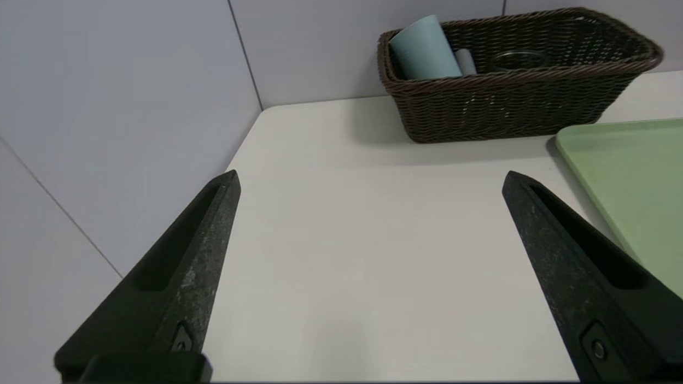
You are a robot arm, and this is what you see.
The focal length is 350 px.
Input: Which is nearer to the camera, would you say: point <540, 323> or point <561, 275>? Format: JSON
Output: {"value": "point <561, 275>"}
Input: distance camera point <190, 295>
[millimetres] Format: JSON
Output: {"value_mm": 78}
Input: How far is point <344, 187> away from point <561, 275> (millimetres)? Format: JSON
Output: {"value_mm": 344}
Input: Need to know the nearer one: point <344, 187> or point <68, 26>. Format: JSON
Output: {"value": "point <68, 26>"}
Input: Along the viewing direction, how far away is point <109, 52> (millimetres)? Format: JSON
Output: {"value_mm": 314}
